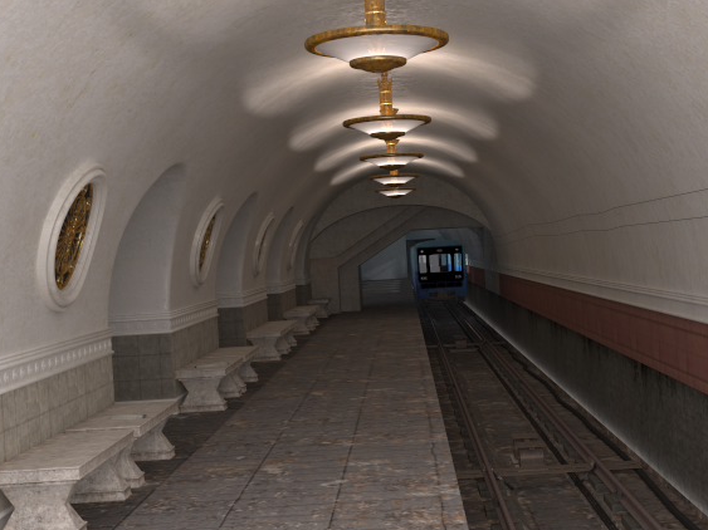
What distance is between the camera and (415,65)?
13299mm

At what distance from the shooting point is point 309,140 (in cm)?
1798

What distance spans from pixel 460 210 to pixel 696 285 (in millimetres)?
21422

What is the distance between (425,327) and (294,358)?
20512 mm

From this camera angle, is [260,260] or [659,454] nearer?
[659,454]

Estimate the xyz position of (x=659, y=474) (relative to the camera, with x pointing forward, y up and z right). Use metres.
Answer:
(12.96, -2.47, 3.60)

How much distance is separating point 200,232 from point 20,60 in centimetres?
791

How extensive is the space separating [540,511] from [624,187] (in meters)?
3.71

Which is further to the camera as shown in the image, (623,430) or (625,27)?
(623,430)

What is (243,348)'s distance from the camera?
1630 cm

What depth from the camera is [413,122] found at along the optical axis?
1237cm

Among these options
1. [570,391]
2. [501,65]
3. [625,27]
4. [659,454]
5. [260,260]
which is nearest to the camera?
[625,27]

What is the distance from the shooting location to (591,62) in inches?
382

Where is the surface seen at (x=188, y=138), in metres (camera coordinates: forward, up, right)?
(11.48, 1.29, -1.68)

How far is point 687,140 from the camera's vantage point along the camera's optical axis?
906cm

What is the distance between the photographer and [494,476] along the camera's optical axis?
13044 mm

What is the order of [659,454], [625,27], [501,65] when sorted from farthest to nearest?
1. [659,454]
2. [501,65]
3. [625,27]

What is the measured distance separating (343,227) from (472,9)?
23041 mm

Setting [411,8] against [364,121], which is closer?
[411,8]

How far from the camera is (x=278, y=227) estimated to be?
82.1ft

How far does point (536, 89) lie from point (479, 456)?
4.90 meters

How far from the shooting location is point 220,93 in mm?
11085

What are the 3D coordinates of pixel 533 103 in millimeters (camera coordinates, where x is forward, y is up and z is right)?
(13088, 1915, 2130)
